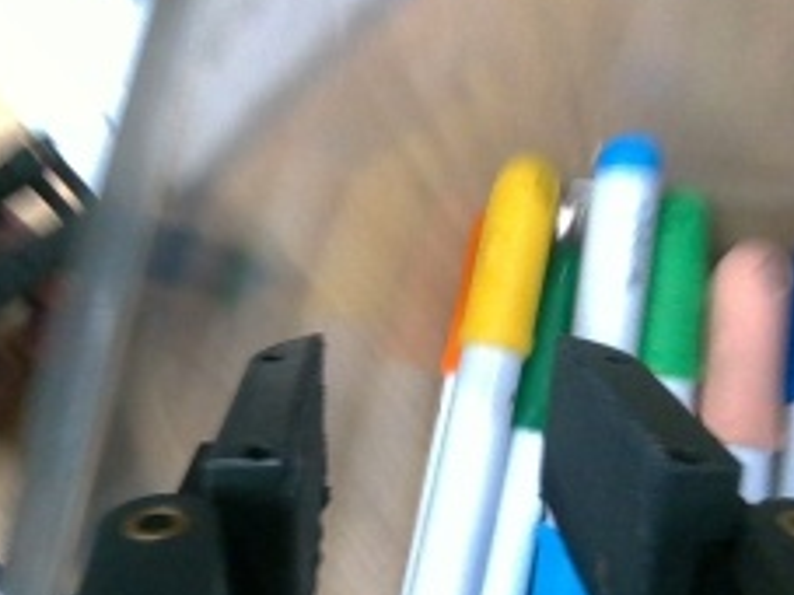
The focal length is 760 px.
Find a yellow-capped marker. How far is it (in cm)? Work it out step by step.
Position in the image: (459, 498)
Edge pixels: (442, 446), (500, 458)
Apparent span = √((500 - 442)² + (458 - 446)²) = 59 px
Physical span ≈ 1.4 cm
Distance from the camera = focal length · physical span / apparent span = 760 · 1.4 / 59 = 18.0 cm
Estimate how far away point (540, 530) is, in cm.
17.5
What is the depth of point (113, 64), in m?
0.27
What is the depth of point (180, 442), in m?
0.24
